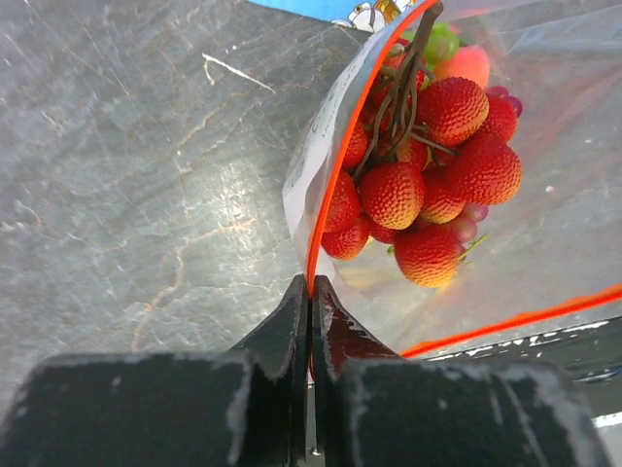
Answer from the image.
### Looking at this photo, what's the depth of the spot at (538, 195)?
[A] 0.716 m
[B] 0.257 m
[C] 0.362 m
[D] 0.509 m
C

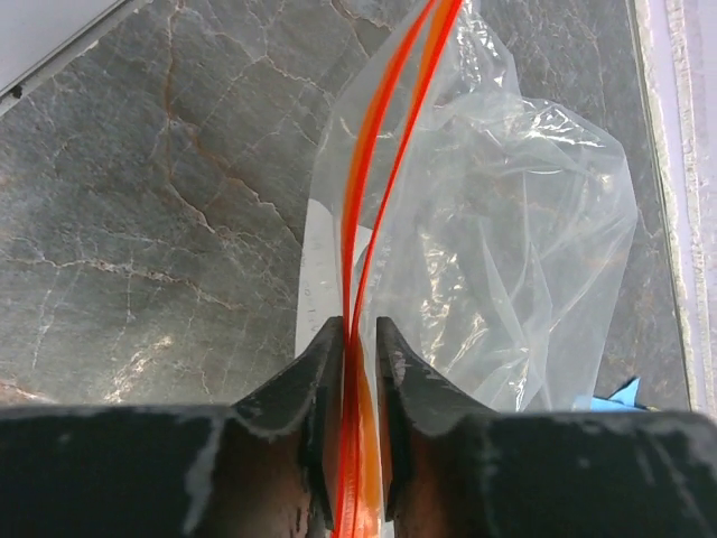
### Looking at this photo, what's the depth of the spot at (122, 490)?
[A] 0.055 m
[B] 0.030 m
B

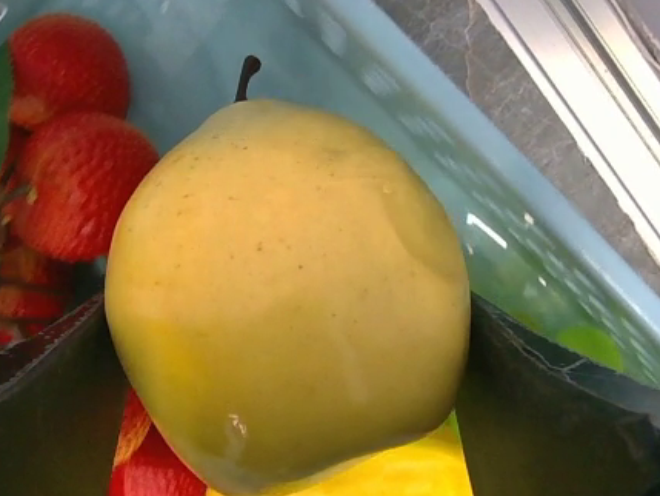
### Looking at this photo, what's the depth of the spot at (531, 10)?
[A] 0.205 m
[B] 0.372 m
A

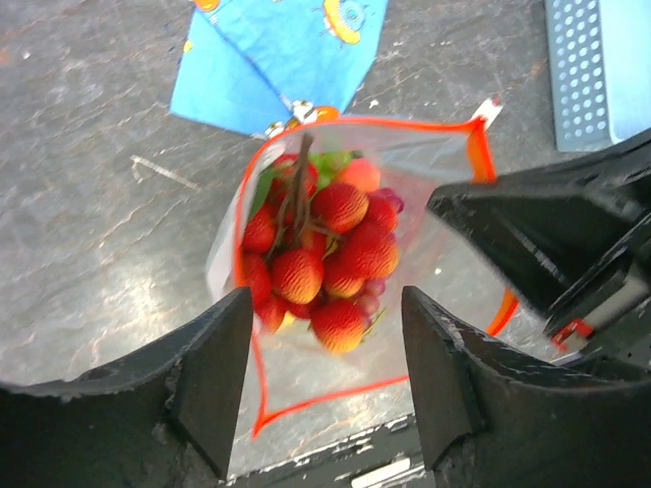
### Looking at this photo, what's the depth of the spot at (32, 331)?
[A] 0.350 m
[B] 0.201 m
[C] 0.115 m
A

